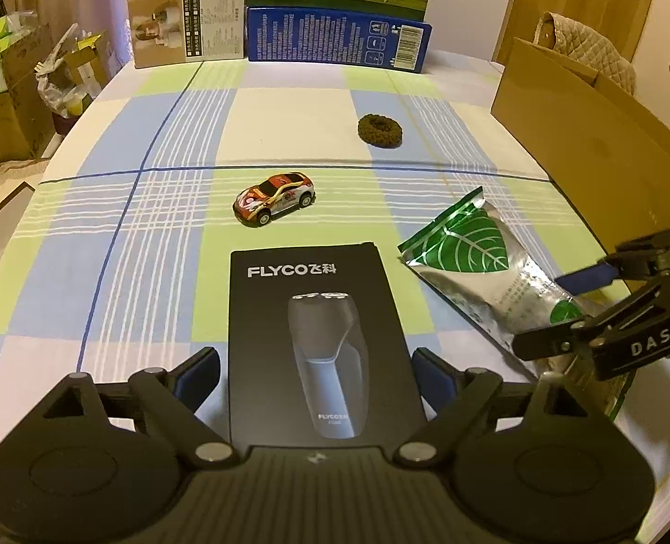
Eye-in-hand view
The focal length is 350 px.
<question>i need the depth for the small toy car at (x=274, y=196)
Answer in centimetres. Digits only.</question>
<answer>24.6</answer>
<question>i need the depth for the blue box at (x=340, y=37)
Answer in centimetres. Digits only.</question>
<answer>43.5</answer>
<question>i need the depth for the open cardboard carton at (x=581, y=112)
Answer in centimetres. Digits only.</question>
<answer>27.8</answer>
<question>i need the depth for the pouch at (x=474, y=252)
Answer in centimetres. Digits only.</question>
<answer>21.0</answer>
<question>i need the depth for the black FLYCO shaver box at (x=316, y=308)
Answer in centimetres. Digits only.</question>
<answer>14.5</answer>
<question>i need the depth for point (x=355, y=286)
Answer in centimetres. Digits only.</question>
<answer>15.4</answer>
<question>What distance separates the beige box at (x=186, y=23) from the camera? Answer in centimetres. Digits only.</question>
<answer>38.1</answer>
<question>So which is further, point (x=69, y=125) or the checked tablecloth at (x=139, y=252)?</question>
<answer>point (x=69, y=125)</answer>
